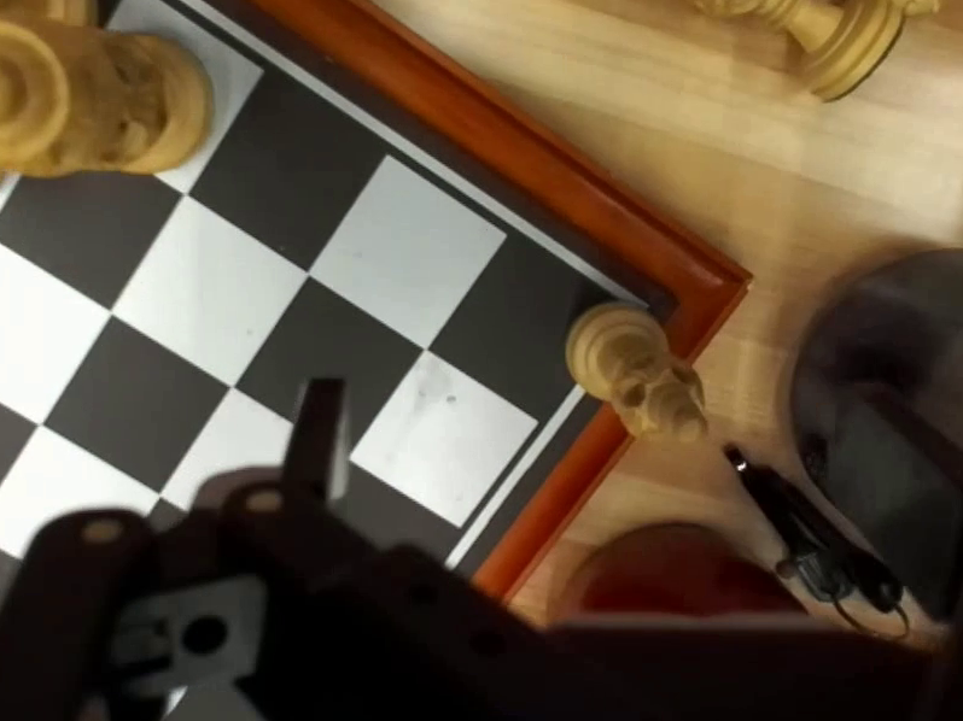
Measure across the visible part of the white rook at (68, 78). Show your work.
Physical size ≈ 2.6 cm
Edges: (61, 175), (73, 26)
Size in the image = √((73 − 61)² + (175 − 26)²) = 149 px
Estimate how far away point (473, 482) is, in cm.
26.2
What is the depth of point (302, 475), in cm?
12.2
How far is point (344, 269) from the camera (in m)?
0.25
